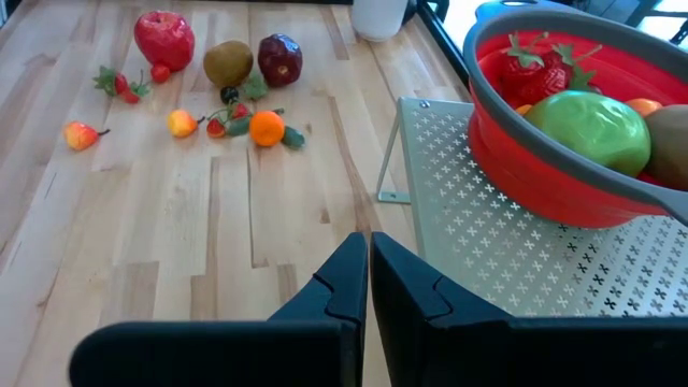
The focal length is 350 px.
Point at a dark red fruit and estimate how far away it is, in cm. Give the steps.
Pixel: (281, 57)
Opposite edges: (272, 36), (288, 83)
Size in pixels = √((288 - 272)² + (83 - 36)²) = 50 px
Real size ≈ 6.8 cm
Depth = focal length · real size / size in pixels = 350 · 6.8 / 50 = 47.6 cm
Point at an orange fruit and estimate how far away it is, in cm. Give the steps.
Pixel: (266, 125)
Opposite edges: (249, 128), (284, 128)
Size in pixels = 284 - 249 = 35 px
Real size ≈ 4.2 cm
Depth = focal length · real size / size in pixels = 350 · 4.2 / 35 = 42.0 cm
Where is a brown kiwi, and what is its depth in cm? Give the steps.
Pixel: (228, 59)
Opposite edges: (206, 75), (251, 53)
Size in pixels = √((251 - 206)² + (75 - 53)²) = 50 px
Real size ≈ 6.9 cm
Depth = focal length · real size / size in pixels = 350 · 6.9 / 50 = 48.3 cm
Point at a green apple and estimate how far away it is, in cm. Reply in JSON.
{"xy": [593, 124], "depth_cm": 20.7}
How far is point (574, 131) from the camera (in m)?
0.208
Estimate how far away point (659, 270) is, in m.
0.228
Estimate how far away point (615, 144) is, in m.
0.203
